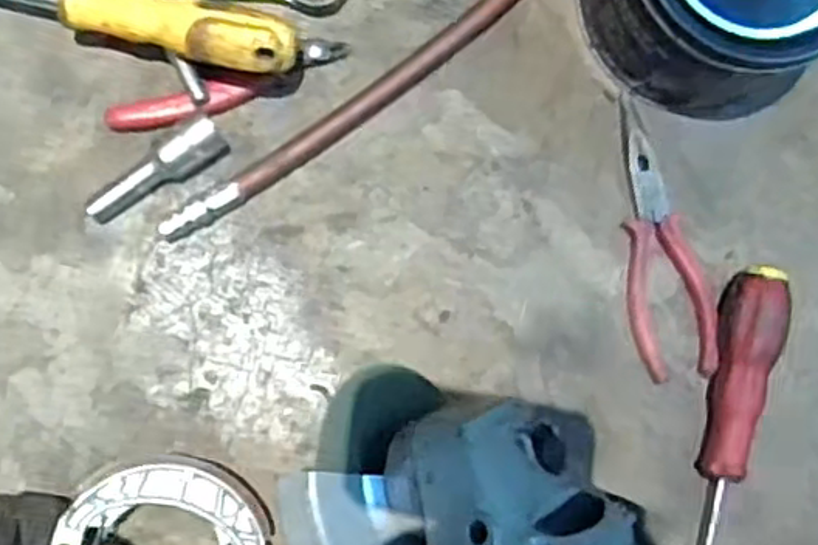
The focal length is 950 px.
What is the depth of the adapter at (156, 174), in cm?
47.2
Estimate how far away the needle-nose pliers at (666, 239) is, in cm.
51.1
